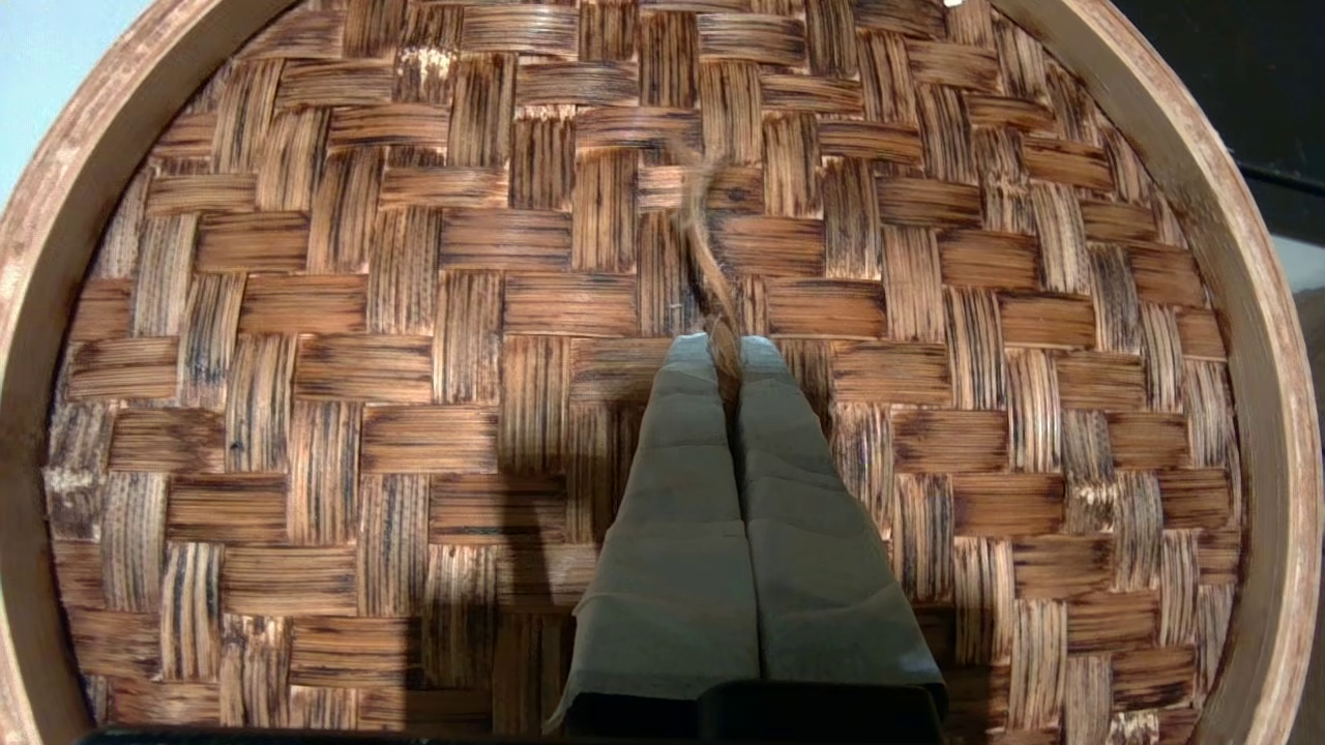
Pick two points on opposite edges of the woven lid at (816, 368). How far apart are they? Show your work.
Real size ≈ 24.0 cm
Opposite edges: (65, 358), (1226, 374)
Size in pixels = √((1226 − 65)² + (374 − 358)²) = 1161 px
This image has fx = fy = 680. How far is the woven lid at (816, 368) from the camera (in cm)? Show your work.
Depth = focal length × real size / size in pixels = 680 × 24.0 / 1161 = 14.1 cm
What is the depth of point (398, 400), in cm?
12.6
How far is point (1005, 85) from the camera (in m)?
0.15
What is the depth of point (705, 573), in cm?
8.1
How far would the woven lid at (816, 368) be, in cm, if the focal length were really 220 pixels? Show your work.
Depth = focal length × real size / size in pixels = 220 × 24.0 / 1161 = 4.5 cm
